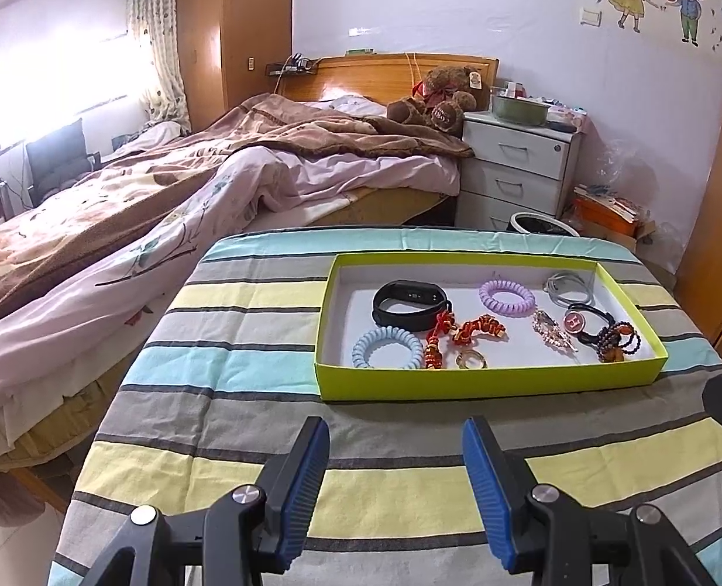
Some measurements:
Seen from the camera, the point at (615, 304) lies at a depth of 11 in.
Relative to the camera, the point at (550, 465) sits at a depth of 7 in.
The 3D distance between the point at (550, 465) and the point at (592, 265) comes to 10 in.
